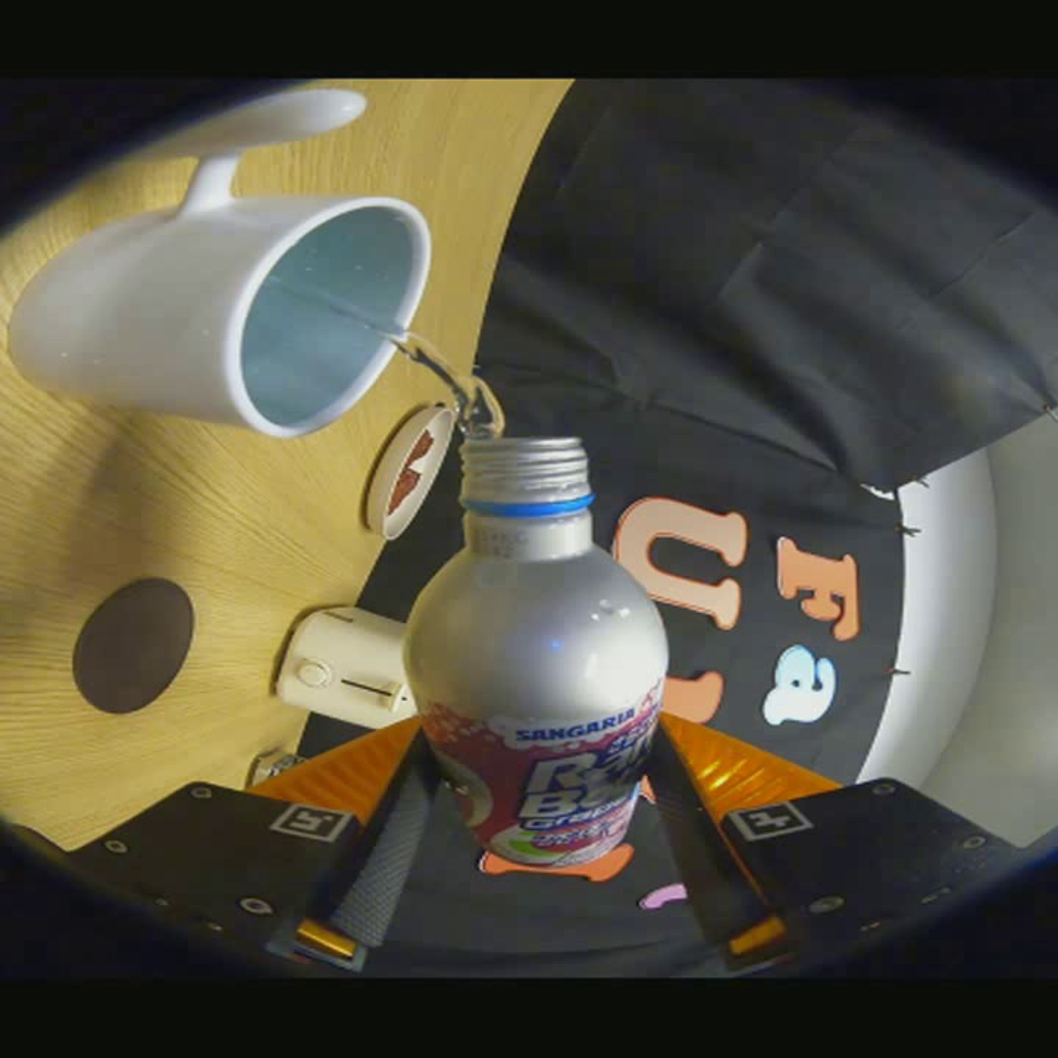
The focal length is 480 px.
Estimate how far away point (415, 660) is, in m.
0.105
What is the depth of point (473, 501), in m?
0.097
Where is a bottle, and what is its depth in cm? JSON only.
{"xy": [534, 622], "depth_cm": 9.3}
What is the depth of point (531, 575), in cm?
9.8
